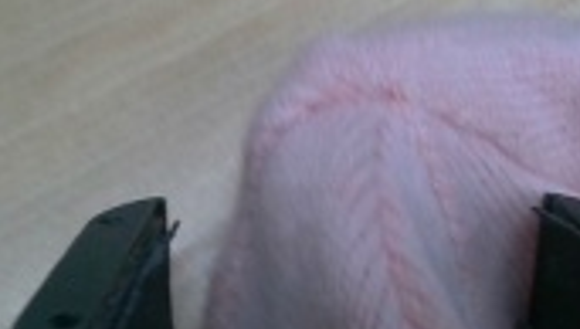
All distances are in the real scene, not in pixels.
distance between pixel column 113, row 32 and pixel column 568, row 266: 3 inches.
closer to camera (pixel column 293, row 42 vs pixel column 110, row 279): Pixel column 110, row 279.
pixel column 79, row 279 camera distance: 3 inches.
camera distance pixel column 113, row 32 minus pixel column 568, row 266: 2 inches.
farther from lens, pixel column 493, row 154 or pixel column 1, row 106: Pixel column 1, row 106.
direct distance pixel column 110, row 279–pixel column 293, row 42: 3 inches.
